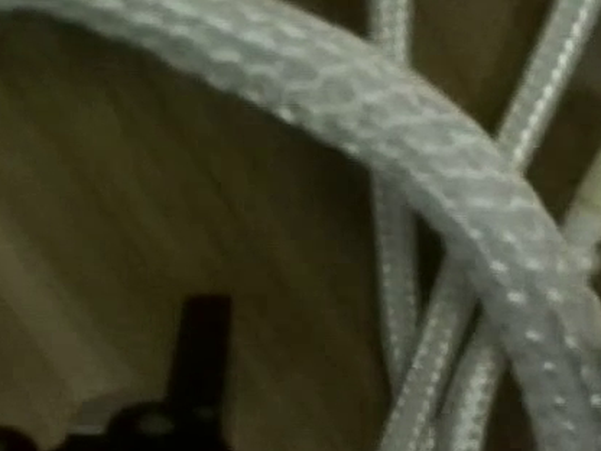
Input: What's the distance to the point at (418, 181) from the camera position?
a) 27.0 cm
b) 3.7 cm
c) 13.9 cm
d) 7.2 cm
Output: c) 13.9 cm
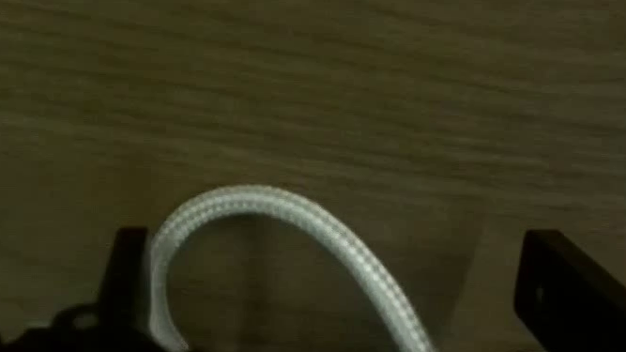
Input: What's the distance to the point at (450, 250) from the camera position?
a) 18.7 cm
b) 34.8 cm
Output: a) 18.7 cm
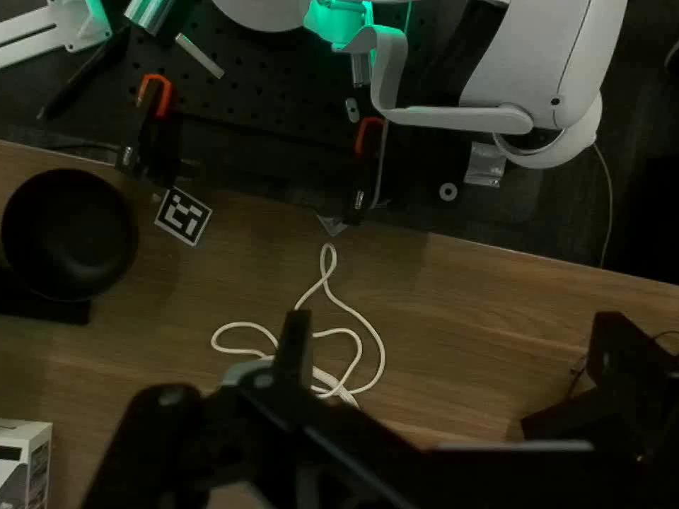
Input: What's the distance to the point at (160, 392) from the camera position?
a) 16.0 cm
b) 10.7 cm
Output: b) 10.7 cm
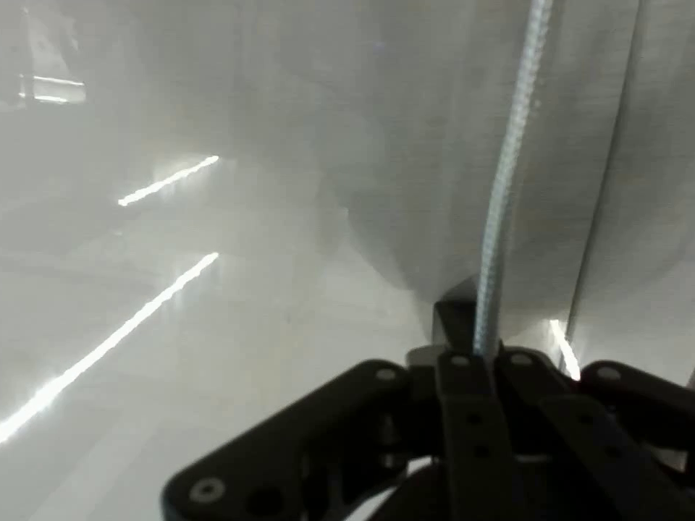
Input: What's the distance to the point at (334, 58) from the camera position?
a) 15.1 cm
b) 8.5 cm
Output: a) 15.1 cm
